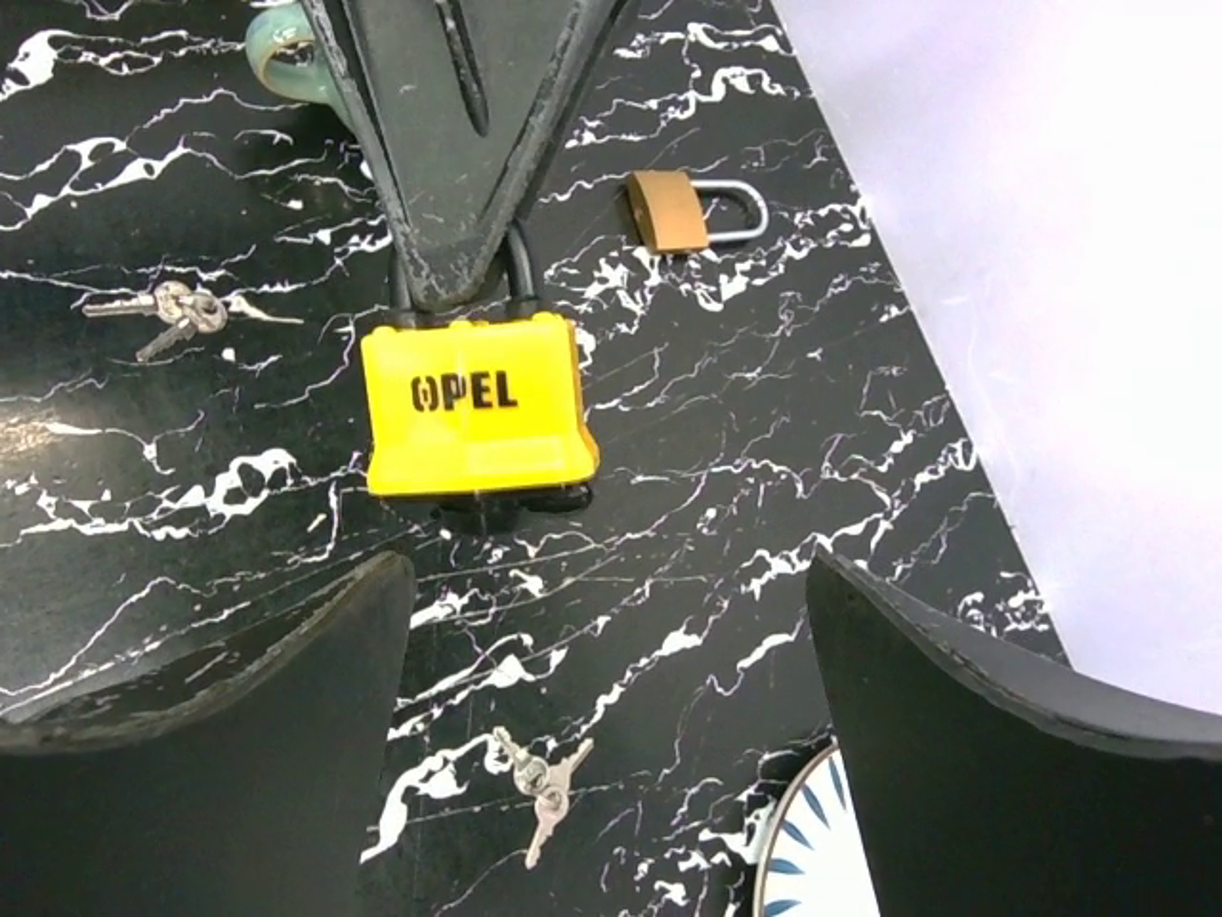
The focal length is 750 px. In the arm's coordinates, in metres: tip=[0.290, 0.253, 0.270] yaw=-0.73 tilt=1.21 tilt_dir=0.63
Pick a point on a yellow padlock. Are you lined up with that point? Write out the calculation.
Yellow padlock: at (478, 411)
Spot straight below the gripper: (359, 637)
Error right in the picture ≈ -0.026 m, ignoring height (the point only appears right of the landing spot because of the viewpoint)
Error up in the picture ≈ 0.030 m
Picture right, in the arm's axes = (cos(yaw), sin(yaw)) = (cos(-0.73), sin(-0.73)) = (0.745, -0.667)
Picture up, in the arm's axes = (-sin(yaw), cos(yaw)) = (0.667, 0.745)
Move = error right · picture right + error up · picture up = -0.026 · (0.745, -0.667) + 0.030 · (0.667, 0.745) = (0.001, 0.040) m
Target = tip + move = (0.290, 0.253) + (0.001, 0.040) = (0.291, 0.293) m
Distance to move = √(0.001² + 0.040²) = 0.040 m
Lined up (within 0.02 m)? 0.040 ≥ 0.02, so no
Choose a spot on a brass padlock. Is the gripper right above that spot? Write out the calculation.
Brass padlock: at (663, 199)
Spot straight below the gripper: (359, 637)
Error right in the picture ≈ 0.164 m
Error up in the picture ≈ 0.286 m
Picture right, in the arm's axes = (cos(yaw), sin(yaw)) = (cos(-0.73), sin(-0.73)) = (0.745, -0.667)
Picture up, in the arm's axes = (-sin(yaw), cos(yaw)) = (0.667, 0.745)
Move = error right · picture right + error up · picture up = 0.164 · (0.745, -0.667) + 0.286 · (0.667, 0.745) = (0.313, 0.104) m
Target = tip + move = (0.290, 0.253) + (0.313, 0.104) = (0.603, 0.357) m
Distance to move = √(0.313² + 0.104²) = 0.330 m
Lined up (within 0.02 m)? 0.330 ≥ 0.02, so no
